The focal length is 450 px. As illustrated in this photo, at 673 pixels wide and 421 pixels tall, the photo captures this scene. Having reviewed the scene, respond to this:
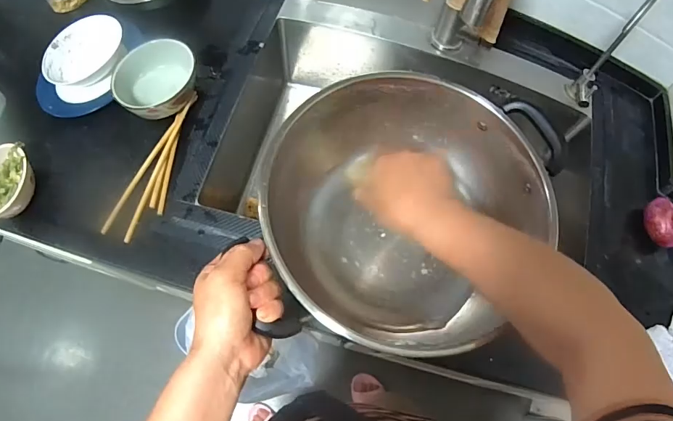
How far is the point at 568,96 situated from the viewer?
0.67 m

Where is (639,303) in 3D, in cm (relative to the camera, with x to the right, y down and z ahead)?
(45.9, 11.6, 55.1)

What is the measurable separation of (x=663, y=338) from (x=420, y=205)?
0.48 meters

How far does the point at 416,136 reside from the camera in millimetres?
506

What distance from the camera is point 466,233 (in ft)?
1.14

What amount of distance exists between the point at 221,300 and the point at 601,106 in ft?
2.28

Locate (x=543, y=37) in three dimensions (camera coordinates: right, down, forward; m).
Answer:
(0.361, -0.317, 0.688)

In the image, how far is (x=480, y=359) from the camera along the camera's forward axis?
0.53m

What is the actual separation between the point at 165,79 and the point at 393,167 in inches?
14.38

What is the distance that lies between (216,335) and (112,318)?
1194mm

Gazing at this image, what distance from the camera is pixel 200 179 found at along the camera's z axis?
1.902ft

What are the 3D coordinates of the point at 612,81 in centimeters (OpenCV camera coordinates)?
(49.7, -25.5, 68.2)

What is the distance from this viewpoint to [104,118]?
1.982ft

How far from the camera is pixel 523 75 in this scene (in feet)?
2.25

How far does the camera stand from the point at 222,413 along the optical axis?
298mm

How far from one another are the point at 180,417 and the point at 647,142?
2.756 ft

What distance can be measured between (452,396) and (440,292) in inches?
37.87

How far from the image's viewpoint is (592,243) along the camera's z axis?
1.931ft
